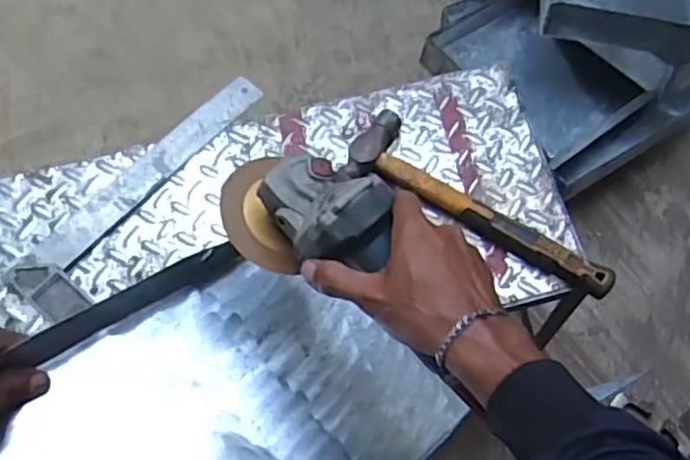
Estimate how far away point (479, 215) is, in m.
0.68
